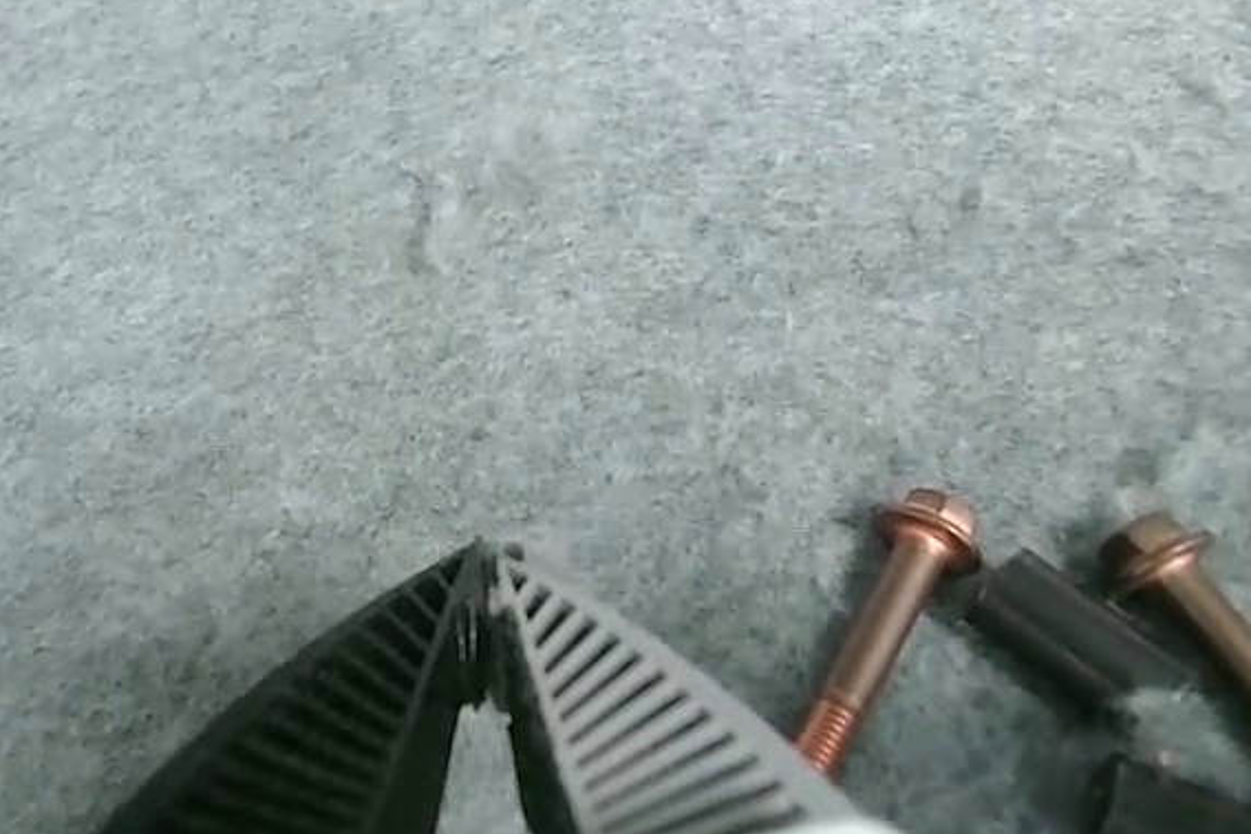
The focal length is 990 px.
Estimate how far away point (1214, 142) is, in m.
0.259
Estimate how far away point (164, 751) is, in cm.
19.5
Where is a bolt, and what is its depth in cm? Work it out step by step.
Pixel: (929, 530)
Endpoints: (808, 715), (957, 498)
Apparent size = √((957 − 808)² + (715 − 498)²) = 263 px
True size ≈ 5.0 cm
Depth = focal length × true size / apparent size = 990 × 5.0 / 263 = 18.8 cm
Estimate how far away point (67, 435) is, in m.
0.250
